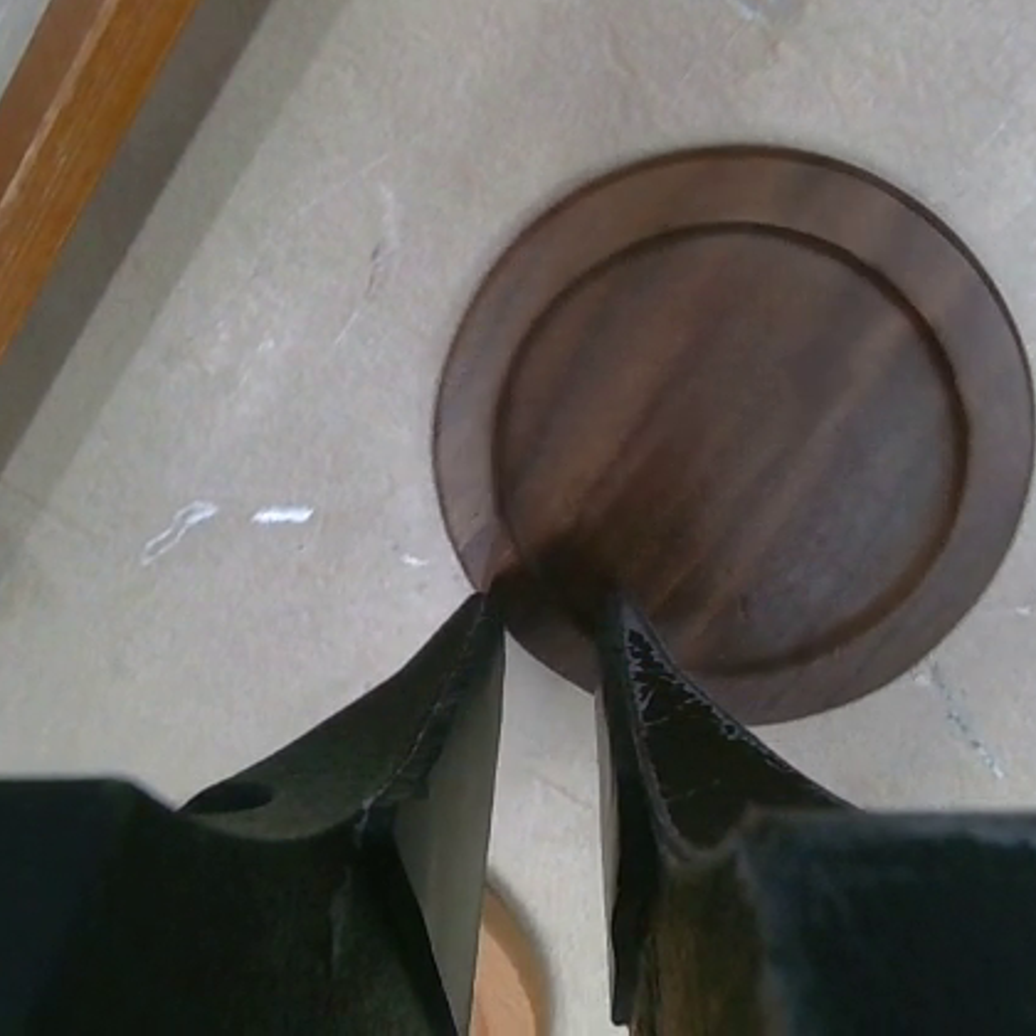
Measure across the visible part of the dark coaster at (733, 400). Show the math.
Physical size ≈ 9.0 cm
Edge pixels: (447, 367), (1025, 491)
Size in the image = √((1025 - 447)² + (491 - 367)²) = 591 px
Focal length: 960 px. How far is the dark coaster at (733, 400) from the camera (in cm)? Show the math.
Distance from the camera = focal length × physical size / size in the image = 960 × 9.0 / 591 = 14.6 cm
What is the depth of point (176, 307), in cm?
14.9
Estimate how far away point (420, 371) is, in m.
0.15
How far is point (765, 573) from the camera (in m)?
0.15
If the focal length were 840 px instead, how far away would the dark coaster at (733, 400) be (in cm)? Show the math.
Distance from the camera = focal length × physical size / size in the image = 840 × 9.0 / 591 = 12.8 cm
